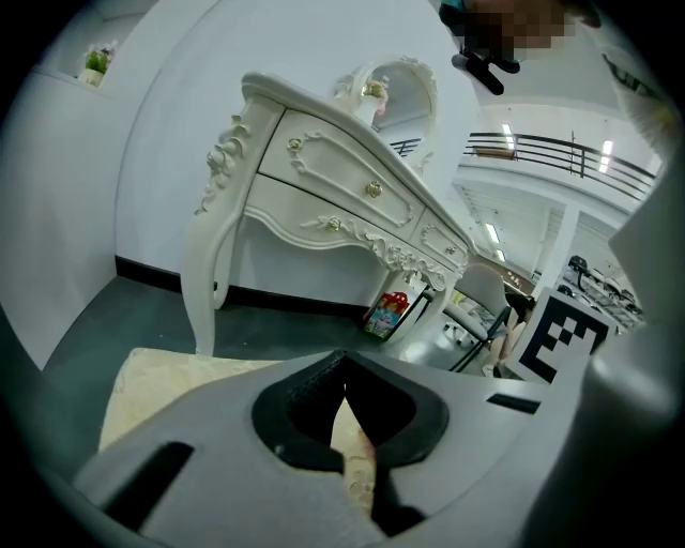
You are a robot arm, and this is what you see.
Estimate, in the real 3D scene, the distance from the spot at <229, 263> to the spot at <217, 170>.
0.46 meters
Distance from the spot at <229, 305> to the spot at <350, 258>?
0.67 meters
What distance is the spot at <457, 223> from the camera at?
0.46 meters
